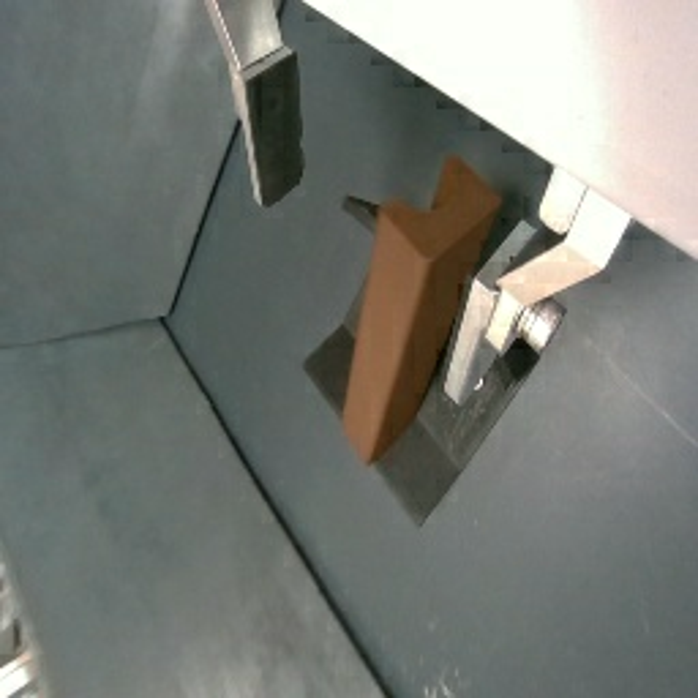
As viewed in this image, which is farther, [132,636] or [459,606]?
[132,636]

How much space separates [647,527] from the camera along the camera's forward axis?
23.8 centimetres

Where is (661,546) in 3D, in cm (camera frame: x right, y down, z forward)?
(17.9, 8.3, 23.5)

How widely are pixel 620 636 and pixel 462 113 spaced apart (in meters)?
0.260

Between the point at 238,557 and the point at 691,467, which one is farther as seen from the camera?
the point at 238,557

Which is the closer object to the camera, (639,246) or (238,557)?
(639,246)

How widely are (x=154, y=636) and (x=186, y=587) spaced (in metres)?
0.037

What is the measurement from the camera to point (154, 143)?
1.245 feet

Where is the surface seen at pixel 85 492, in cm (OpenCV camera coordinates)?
(-24.0, 10.1, 39.6)

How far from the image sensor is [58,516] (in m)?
0.389

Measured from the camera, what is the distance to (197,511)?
38.6 centimetres

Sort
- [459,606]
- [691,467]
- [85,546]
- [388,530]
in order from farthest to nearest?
[85,546] > [388,530] > [459,606] > [691,467]

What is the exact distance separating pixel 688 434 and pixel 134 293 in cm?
45.8

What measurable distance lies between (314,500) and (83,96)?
32.8 cm

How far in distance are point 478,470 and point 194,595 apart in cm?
24.9

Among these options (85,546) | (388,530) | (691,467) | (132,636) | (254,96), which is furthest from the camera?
(85,546)

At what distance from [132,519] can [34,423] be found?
0.137 meters

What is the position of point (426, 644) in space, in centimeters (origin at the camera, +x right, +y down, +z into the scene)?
(6.5, 16.7, 31.8)

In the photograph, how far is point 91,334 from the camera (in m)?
0.456

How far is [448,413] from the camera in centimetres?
29.0

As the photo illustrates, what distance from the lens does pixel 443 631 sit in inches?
12.22

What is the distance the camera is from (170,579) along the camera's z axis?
1.202 ft

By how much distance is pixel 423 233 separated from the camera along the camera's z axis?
165 millimetres
